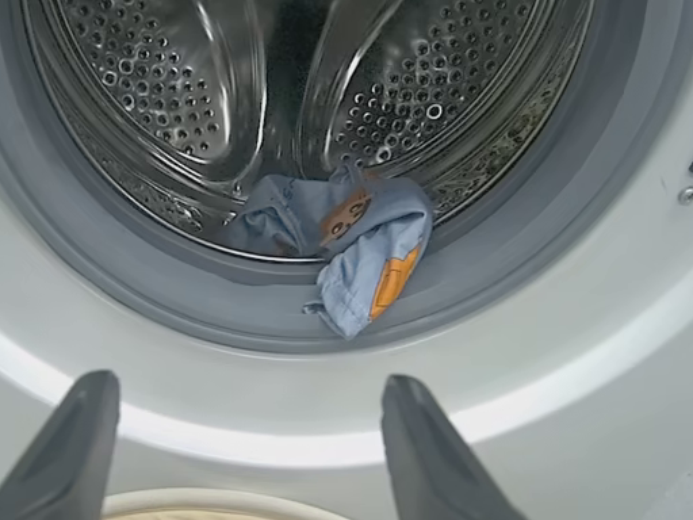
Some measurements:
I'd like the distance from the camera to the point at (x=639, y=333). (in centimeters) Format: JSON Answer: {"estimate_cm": 39.0}
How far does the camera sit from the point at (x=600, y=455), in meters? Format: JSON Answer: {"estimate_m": 0.434}
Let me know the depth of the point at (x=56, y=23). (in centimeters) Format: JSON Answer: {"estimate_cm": 35.0}
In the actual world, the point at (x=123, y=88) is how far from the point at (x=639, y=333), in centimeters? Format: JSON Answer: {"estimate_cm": 32.6}
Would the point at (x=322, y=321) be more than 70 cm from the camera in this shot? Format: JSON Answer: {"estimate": false}
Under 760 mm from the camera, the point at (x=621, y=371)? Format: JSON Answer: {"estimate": true}
